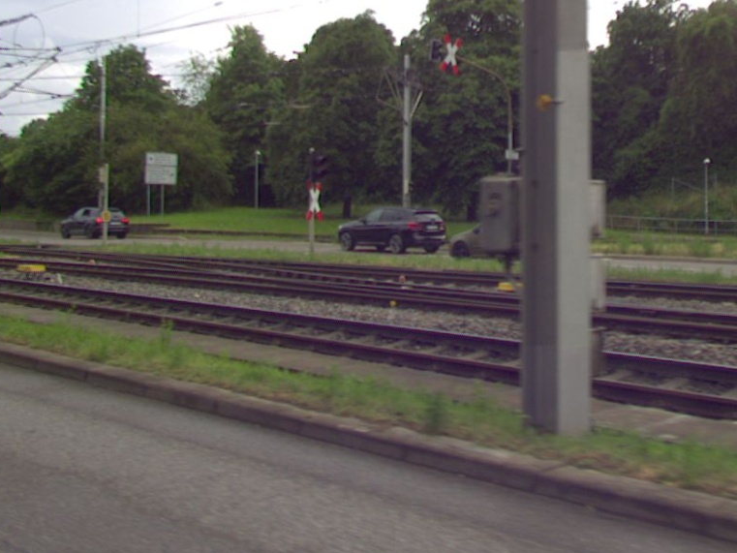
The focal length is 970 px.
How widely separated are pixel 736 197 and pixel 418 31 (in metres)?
21.1

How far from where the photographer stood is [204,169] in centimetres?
6302

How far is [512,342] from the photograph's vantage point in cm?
1199

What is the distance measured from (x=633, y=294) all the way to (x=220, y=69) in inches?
2532

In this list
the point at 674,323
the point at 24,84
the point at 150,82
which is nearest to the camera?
the point at 674,323

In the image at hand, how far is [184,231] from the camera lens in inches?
2178

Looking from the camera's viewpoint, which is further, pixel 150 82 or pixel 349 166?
pixel 150 82

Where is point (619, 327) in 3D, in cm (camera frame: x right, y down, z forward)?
(330, 66, 1250)

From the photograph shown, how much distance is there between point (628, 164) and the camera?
58.3m

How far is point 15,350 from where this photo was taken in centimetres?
1054

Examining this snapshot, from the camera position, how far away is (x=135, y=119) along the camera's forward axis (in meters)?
64.7

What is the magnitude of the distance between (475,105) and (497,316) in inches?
1507

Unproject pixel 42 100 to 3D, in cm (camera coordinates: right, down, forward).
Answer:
(-1204, -645, 3739)

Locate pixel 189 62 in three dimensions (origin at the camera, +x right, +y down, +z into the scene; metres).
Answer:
(-13.88, -16.42, 77.03)

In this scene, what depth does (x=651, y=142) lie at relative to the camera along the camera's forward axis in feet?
188

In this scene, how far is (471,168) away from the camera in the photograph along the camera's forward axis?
52.4 m

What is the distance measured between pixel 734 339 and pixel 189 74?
69.2 m

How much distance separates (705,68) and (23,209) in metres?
49.2

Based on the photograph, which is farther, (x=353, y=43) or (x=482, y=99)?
(x=353, y=43)

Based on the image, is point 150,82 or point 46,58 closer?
point 46,58

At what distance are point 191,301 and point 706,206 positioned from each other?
43.2m

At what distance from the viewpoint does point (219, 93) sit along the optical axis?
7366 centimetres

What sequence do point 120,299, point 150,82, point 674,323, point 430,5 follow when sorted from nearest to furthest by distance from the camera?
point 674,323
point 120,299
point 430,5
point 150,82
